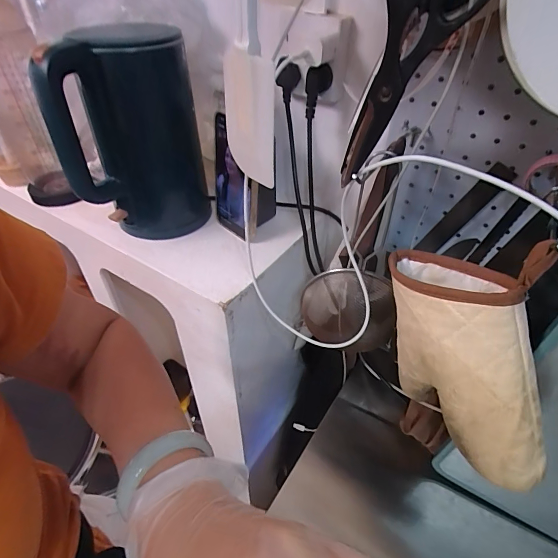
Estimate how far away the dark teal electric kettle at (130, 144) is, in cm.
47.8
